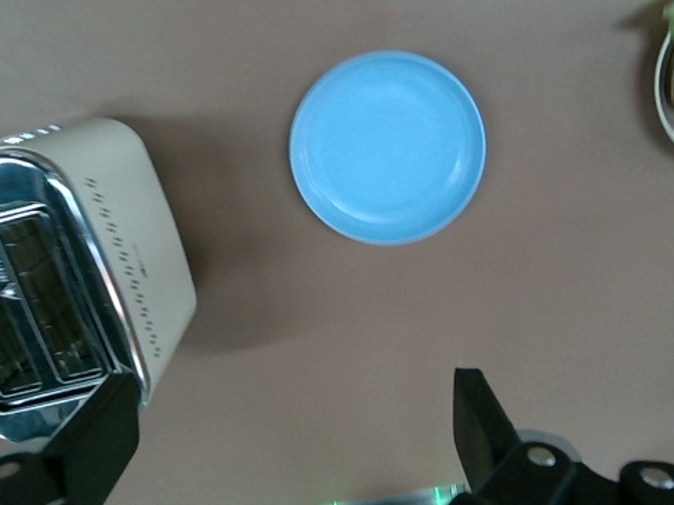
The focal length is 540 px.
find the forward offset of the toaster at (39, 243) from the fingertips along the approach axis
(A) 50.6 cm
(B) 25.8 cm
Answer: B
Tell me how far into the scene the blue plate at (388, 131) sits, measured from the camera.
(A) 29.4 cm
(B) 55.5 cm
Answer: B
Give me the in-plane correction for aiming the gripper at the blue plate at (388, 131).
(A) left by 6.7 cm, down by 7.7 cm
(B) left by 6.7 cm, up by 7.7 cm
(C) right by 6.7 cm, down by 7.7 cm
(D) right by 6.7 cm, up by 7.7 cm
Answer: D
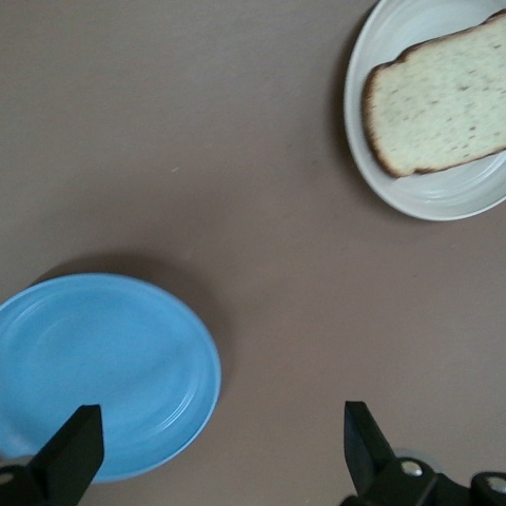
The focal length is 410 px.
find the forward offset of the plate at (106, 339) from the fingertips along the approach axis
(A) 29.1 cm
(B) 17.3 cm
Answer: B
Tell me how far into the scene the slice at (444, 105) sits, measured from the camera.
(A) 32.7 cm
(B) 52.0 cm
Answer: A
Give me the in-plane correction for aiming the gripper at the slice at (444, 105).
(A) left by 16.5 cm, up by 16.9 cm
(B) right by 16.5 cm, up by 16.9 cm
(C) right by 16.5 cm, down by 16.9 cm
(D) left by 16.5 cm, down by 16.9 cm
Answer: B
